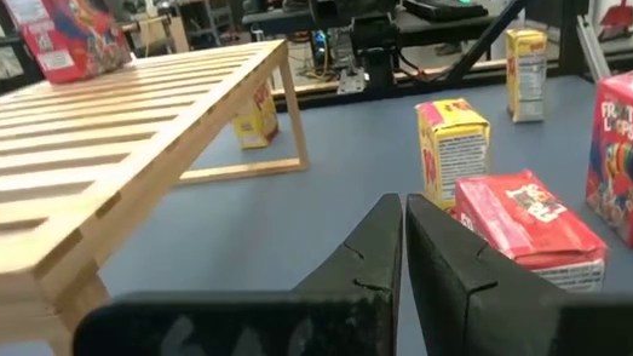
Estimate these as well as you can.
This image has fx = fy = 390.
Operator: Please tell me how long the yellow box at 527,41 is. Roughly is fine.
Robot: 13cm
Operator: How far is the wooden rack at 91,144 to the yellow box at 527,41? Roughly is fine.
Robot: 49cm
Operator: Looking at the picture, what's the actual width of the yellow box at 527,41? Roughly is fine.
Robot: 5cm
